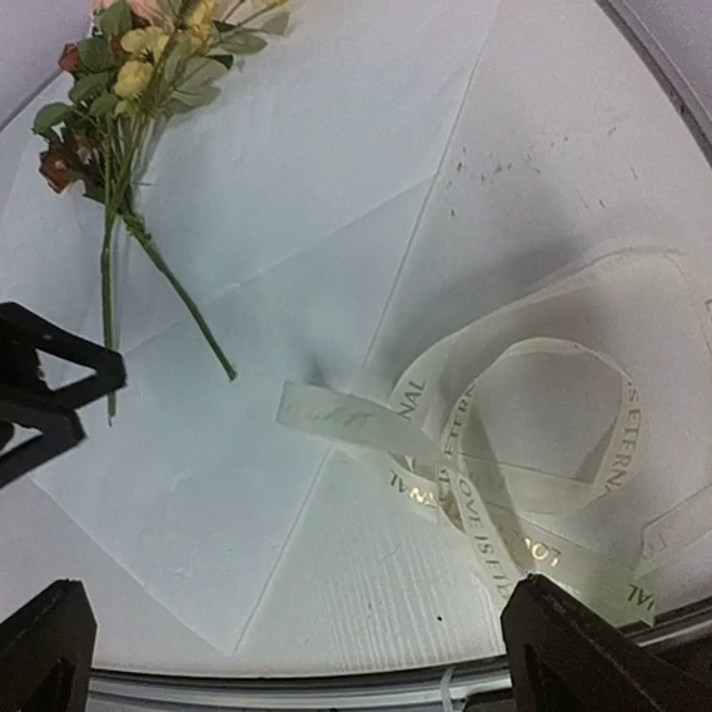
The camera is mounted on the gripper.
### Please estimate the fingertips' distance from the paper seen at (284, 196). Use cm. No need to be exact.
around 31 cm

